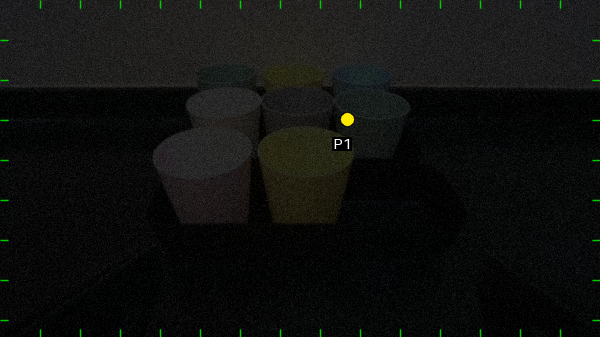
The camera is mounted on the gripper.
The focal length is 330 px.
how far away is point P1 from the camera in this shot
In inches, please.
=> The depth is 12.4 inches.
